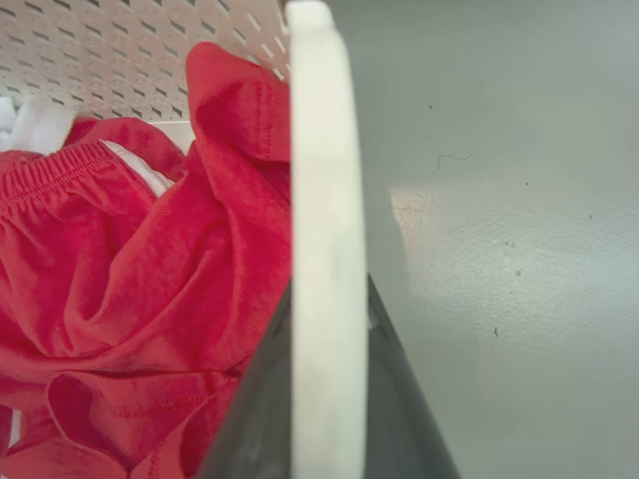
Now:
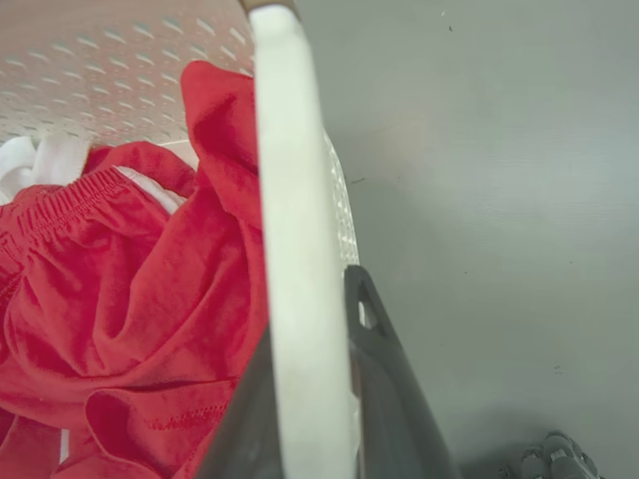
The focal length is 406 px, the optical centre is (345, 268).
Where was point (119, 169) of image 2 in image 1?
moved
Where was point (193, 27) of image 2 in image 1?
moved
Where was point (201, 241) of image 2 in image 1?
moved
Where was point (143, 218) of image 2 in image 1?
moved
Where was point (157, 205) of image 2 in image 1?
moved
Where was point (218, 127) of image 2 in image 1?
moved
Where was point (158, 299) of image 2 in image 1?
moved
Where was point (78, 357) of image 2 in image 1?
moved
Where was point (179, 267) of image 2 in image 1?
moved
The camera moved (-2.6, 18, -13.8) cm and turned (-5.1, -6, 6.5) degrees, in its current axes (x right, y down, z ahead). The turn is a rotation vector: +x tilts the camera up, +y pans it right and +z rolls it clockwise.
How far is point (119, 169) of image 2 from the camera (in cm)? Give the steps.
Same point in image 1: it moved, so can't triangulate
Depth ≈ 17.5 cm
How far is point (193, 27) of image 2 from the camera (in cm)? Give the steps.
Same point in image 1: it moved, so can't triangulate
Depth ≈ 14.8 cm
